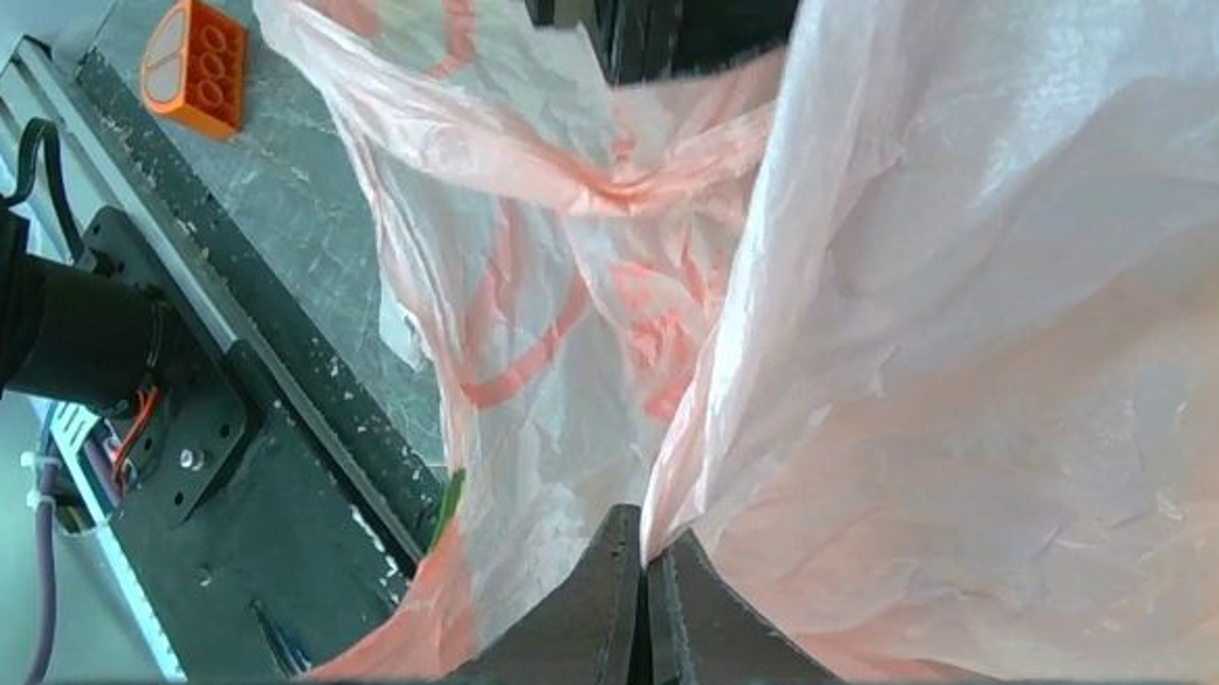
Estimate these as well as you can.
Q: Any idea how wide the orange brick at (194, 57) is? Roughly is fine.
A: 2 in
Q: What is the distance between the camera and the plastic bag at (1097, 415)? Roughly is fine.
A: 9 in
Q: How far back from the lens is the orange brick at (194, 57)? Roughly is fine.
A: 18 in
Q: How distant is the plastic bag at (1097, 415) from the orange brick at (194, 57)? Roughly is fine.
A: 17 in
